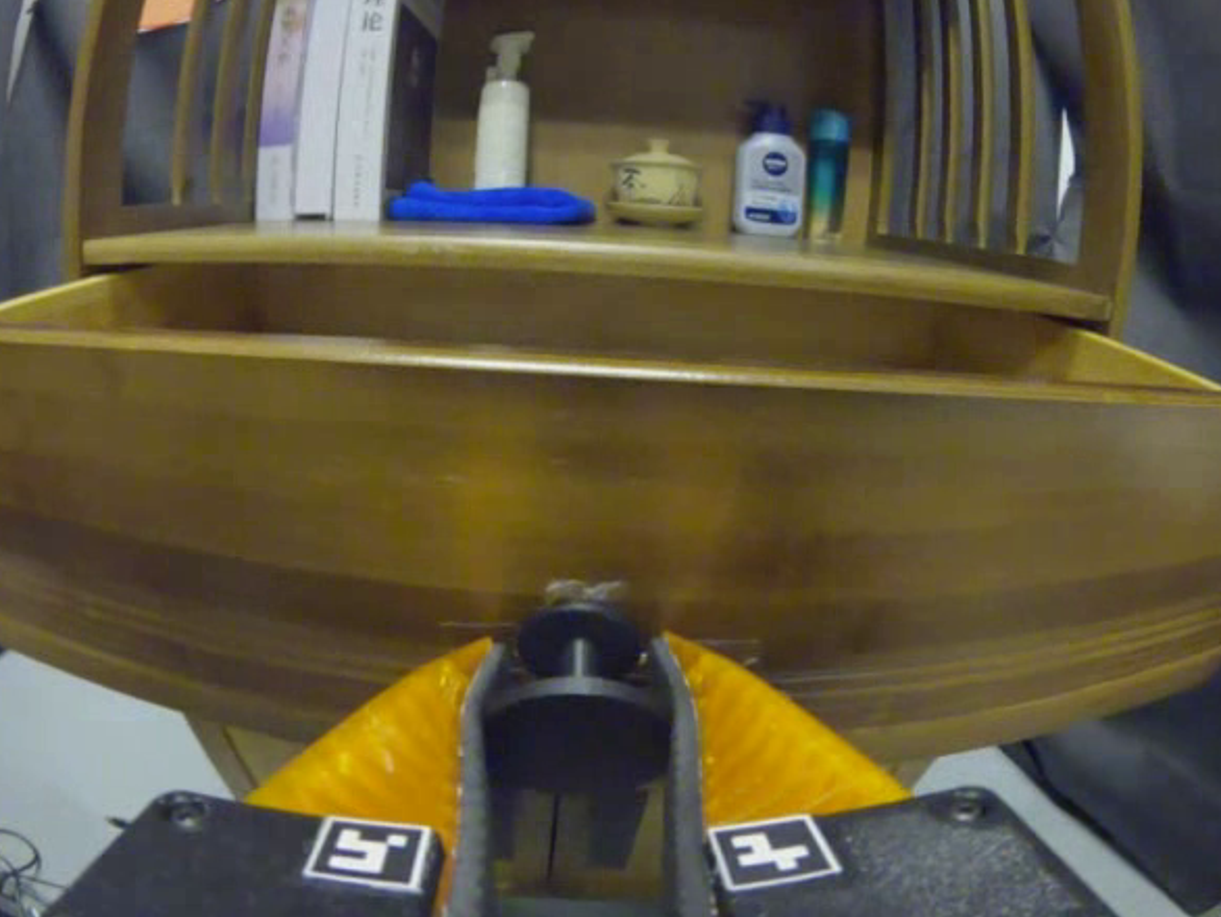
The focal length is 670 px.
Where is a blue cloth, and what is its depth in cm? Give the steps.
Location: (499, 207)
Edges: (391, 200), (593, 207)
Size in pixels = √((593 − 391)² + (207 − 200)²) = 202 px
Actual size ≈ 14.7 cm
Distance = focal length × actual size ÷ size in pixels = 670 × 14.7 ÷ 202 = 48.8 cm
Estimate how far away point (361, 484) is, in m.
0.140
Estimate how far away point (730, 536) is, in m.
0.143
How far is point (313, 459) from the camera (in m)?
0.139
